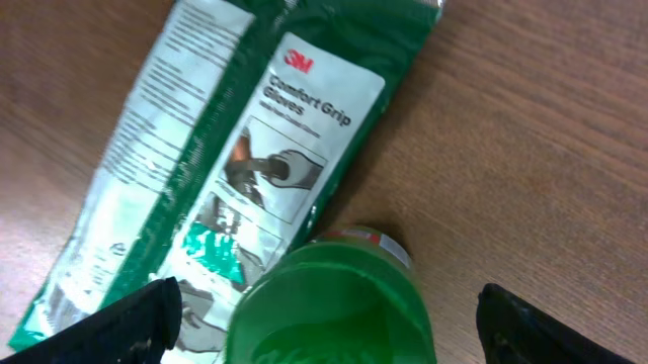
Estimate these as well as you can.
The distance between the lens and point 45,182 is 22.4 cm.
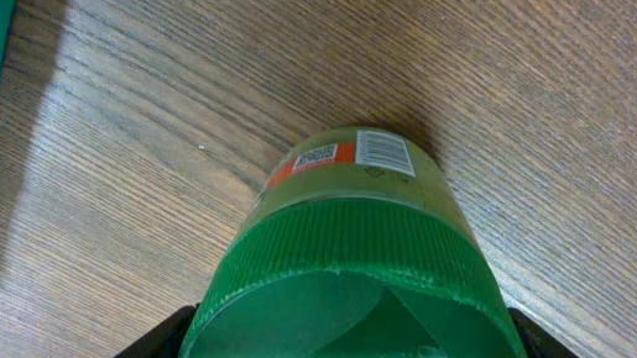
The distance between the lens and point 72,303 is 17.9 cm.
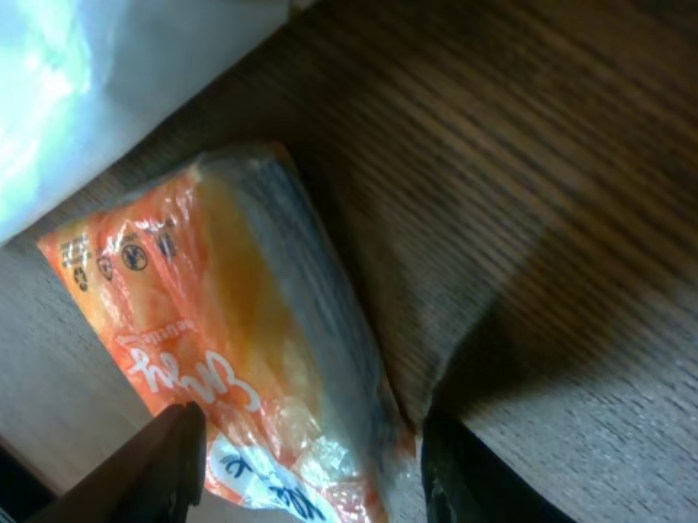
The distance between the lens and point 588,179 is 6.8 cm.
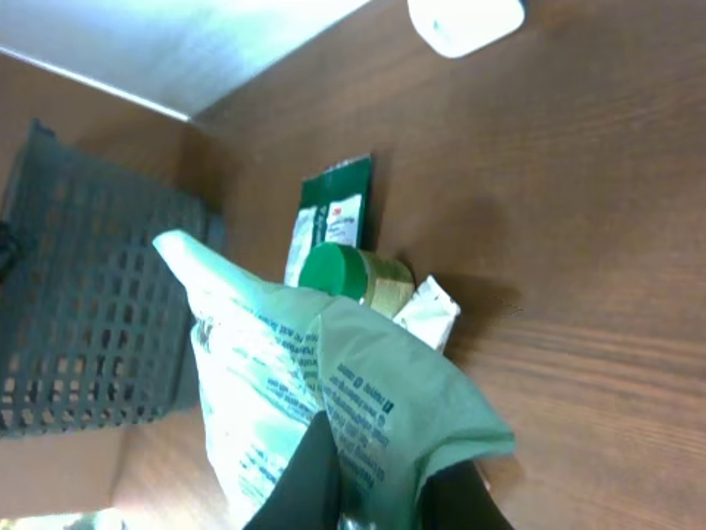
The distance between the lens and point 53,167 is 61.2 cm.
